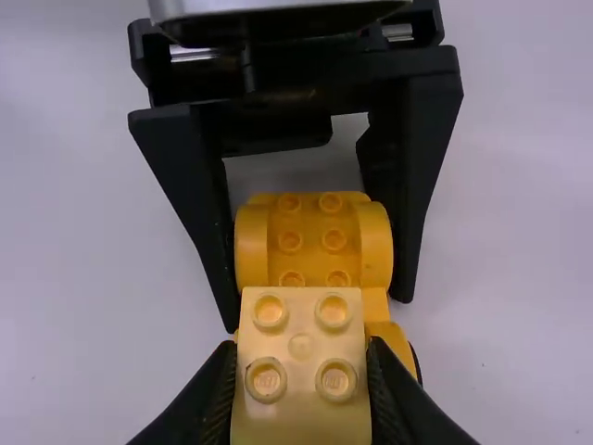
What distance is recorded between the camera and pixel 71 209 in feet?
0.55

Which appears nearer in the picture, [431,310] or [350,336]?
[350,336]

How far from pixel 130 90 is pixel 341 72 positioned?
0.495 feet

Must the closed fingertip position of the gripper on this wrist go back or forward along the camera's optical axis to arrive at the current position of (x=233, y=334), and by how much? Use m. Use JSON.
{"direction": "forward", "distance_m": 0.045}

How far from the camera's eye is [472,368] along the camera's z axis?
0.445ft

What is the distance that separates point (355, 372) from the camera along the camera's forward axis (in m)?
0.09

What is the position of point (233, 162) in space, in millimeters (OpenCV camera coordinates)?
(-32, -32, 182)

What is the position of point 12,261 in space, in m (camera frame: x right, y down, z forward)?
(-0.123, 0.015, 0.155)

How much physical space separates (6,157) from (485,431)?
0.25m

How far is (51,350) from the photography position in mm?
137

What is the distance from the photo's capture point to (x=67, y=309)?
145 mm

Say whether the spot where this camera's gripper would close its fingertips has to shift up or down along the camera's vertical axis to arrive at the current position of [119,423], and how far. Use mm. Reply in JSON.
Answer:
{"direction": "down", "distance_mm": 34}

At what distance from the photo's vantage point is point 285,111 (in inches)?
5.04

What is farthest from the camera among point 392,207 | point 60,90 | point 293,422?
point 60,90

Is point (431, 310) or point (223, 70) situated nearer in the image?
point (223, 70)

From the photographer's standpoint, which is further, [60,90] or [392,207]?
[60,90]

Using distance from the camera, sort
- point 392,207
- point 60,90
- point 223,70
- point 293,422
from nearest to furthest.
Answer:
point 293,422 → point 223,70 → point 392,207 → point 60,90

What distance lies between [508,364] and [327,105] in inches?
4.63

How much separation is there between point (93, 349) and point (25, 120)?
139 millimetres

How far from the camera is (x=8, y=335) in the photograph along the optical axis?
0.14 m

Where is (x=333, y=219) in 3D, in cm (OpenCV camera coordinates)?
(1.3, -0.3, 13.3)

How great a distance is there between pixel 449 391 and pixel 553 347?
0.153 ft

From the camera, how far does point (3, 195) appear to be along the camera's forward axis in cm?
17.2

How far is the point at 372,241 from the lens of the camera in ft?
0.41

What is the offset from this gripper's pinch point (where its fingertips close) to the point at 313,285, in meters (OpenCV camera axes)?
(0.005, -0.015, 0.032)

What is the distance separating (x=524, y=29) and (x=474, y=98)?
0.279ft

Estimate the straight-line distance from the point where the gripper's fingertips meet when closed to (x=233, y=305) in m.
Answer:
0.04
